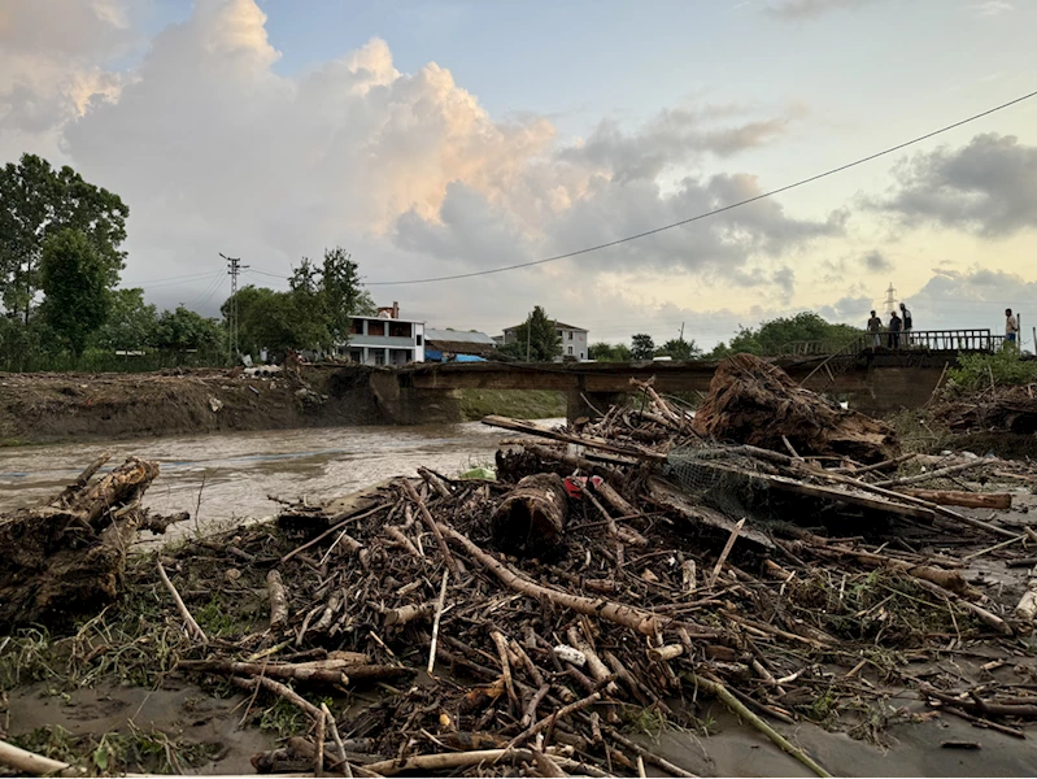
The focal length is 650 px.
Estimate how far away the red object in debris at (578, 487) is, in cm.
675.2
